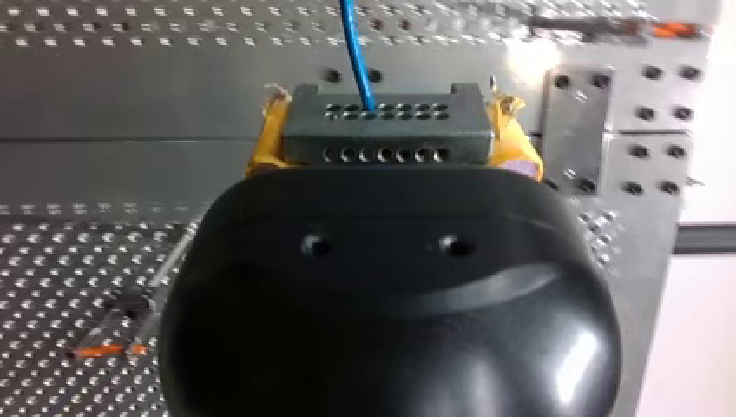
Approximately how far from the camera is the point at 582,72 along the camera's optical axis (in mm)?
390

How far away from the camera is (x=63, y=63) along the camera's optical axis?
37.5cm

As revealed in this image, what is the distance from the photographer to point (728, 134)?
1.455ft

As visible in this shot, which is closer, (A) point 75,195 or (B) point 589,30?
(B) point 589,30

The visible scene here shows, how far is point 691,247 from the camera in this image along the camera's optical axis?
1.579ft

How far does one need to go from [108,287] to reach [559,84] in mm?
399

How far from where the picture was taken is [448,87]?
1.290ft

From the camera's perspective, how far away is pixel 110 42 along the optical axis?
37.3 centimetres

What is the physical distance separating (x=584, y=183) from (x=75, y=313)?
17.31 inches

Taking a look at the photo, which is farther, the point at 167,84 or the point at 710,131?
the point at 710,131

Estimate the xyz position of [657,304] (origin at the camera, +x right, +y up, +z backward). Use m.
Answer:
(0.260, -0.082, -0.469)

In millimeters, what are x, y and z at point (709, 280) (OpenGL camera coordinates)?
(326, -64, -496)

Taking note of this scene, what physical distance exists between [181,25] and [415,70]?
171mm

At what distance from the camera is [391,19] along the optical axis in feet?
1.228

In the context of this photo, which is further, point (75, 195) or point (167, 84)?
point (75, 195)

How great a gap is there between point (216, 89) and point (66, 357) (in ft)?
0.915

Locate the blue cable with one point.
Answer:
(356,52)

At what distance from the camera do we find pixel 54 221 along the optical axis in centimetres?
41.7

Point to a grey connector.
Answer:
[382,145]
